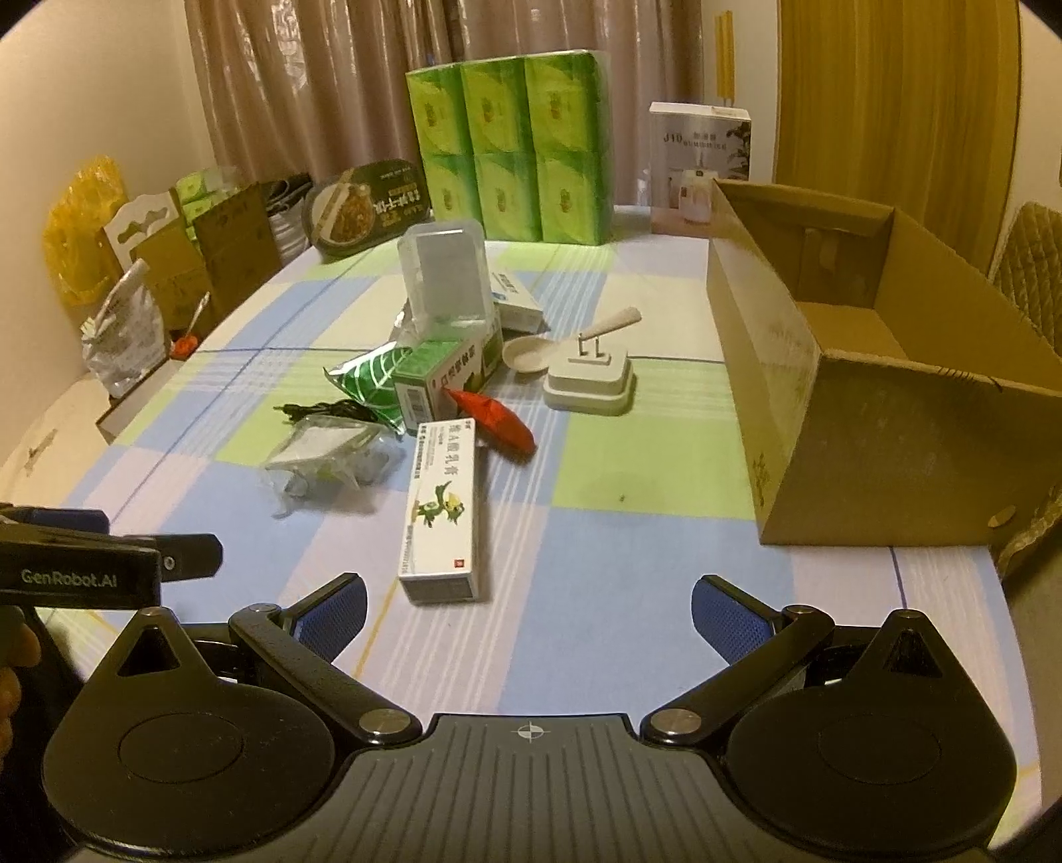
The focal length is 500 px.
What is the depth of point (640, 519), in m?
0.287
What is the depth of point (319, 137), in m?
1.364
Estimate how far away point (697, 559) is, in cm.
26.1
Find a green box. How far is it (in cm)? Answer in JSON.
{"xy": [444, 374], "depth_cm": 33.6}
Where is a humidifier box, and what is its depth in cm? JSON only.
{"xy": [697, 166], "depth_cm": 52.8}
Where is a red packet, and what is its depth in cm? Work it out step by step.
Pixel: (494, 421)
Edges: (460, 390), (535, 449)
Apparent span = sqrt((535 - 460)**2 + (449 - 390)**2) = 95 px
Actual span ~ 6.4 cm
Depth = focal length * actual span / apparent span = 500 * 6.4 / 95 = 33.7 cm
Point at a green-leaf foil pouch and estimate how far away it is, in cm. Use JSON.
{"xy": [372, 374], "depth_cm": 36.6}
